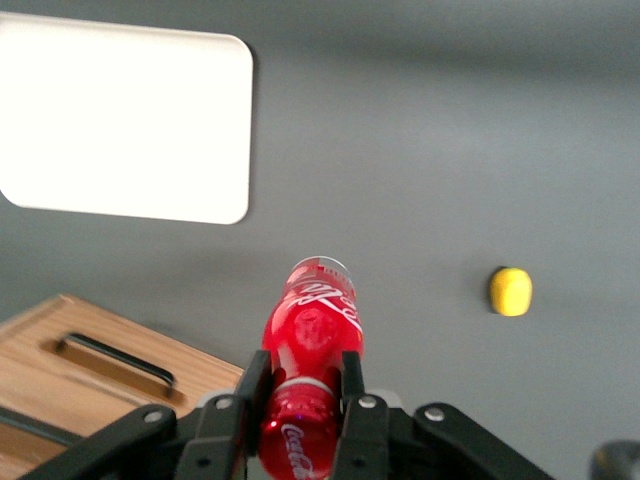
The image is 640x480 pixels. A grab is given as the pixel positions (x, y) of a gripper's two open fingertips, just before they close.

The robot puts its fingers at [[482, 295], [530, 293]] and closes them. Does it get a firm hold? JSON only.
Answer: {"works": true}

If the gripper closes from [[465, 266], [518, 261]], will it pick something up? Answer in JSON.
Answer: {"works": false, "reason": "slips"}

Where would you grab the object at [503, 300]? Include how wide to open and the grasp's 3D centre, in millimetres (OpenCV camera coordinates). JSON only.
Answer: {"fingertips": [[493, 311], [520, 264]], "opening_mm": 87, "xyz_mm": [292, 77, 616]}

